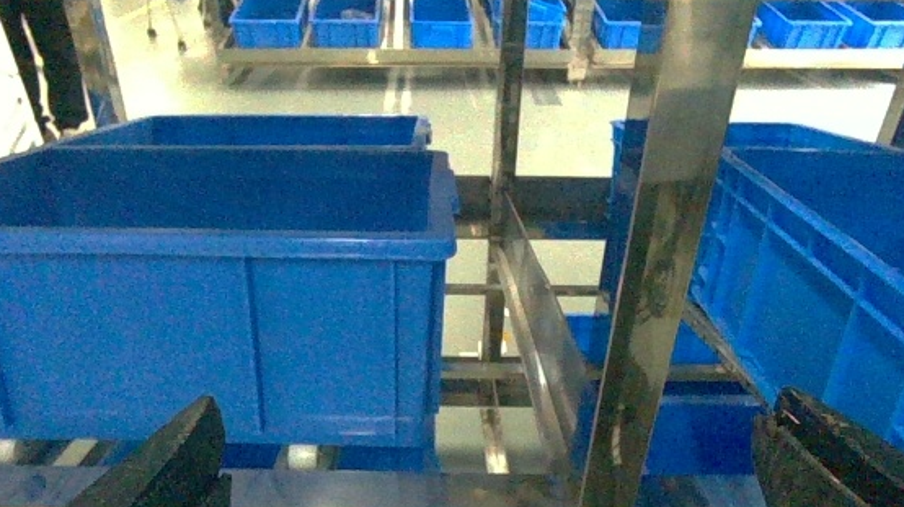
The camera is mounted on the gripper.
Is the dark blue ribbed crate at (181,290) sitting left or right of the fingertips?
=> Left
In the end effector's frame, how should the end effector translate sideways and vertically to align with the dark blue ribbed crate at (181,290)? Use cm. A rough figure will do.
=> Left 18 centimetres, down 18 centimetres
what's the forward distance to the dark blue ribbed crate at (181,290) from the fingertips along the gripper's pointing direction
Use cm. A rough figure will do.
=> ~30 centimetres
